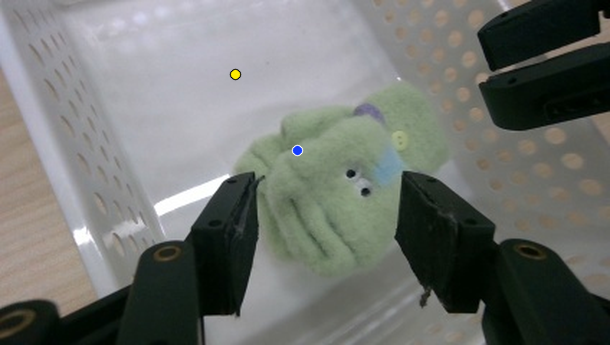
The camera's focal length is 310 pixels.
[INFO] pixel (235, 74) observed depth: 0.205m
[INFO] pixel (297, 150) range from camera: 0.145m
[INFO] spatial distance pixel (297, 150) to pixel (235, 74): 0.092m
